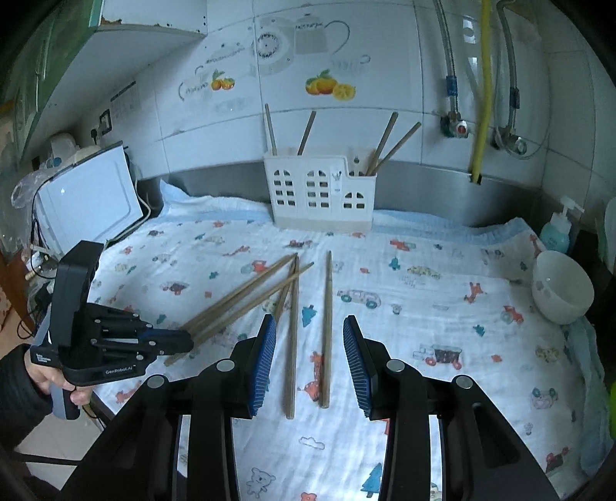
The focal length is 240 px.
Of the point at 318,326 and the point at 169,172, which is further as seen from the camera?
the point at 169,172

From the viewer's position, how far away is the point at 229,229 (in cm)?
47.4

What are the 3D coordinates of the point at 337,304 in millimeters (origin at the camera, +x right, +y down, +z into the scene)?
(38, 52, 286)

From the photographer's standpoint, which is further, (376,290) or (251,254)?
(251,254)

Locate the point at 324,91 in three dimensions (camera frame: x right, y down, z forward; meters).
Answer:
(0.034, -0.336, 0.378)

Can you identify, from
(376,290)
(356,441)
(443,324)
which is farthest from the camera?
(376,290)

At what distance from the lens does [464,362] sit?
0.195 metres

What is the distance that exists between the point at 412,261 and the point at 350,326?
27.5cm

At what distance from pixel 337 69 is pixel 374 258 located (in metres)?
0.368

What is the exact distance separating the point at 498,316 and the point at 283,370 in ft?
0.911

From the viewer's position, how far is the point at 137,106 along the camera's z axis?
0.456 metres

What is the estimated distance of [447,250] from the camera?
354 mm

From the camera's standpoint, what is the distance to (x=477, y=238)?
0.369m

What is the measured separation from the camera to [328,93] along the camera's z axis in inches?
14.93

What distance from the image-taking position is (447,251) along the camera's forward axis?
355 mm

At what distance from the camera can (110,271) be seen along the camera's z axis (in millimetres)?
384

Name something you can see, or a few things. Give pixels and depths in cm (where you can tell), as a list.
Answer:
- white appliance (89, 200)
- white house-shaped holder (320, 189): 38.4 cm
- blue soap bottle (554, 231)
- white bowl (562, 285)

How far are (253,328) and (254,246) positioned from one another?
18.4 cm
